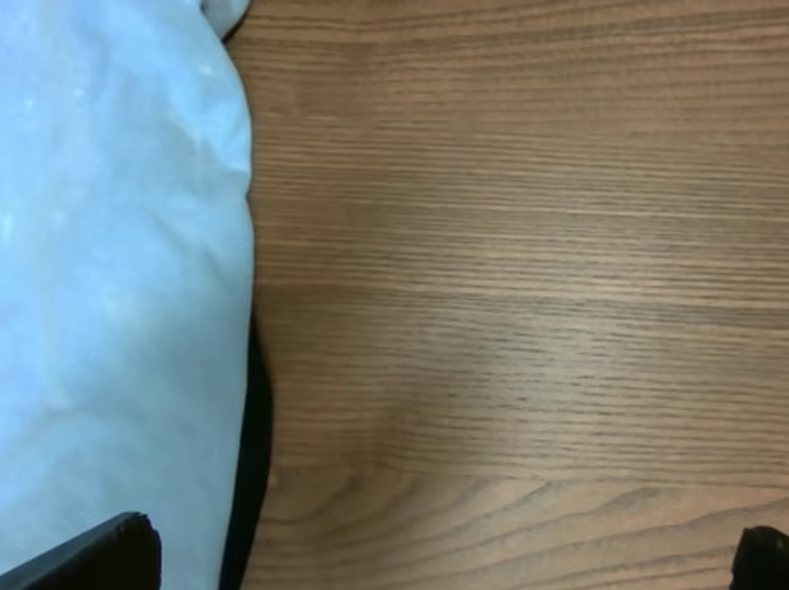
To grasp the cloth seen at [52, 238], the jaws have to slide left.
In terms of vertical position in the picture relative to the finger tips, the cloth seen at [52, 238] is further up.
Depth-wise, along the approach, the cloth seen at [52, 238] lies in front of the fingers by 18.1 cm.
